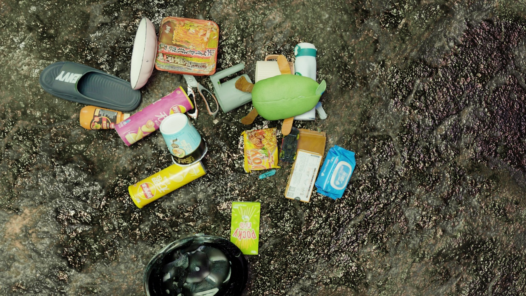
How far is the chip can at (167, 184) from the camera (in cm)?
107.8
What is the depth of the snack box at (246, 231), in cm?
113.0
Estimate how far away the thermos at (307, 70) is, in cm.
111.9
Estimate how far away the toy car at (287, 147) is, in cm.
110.8
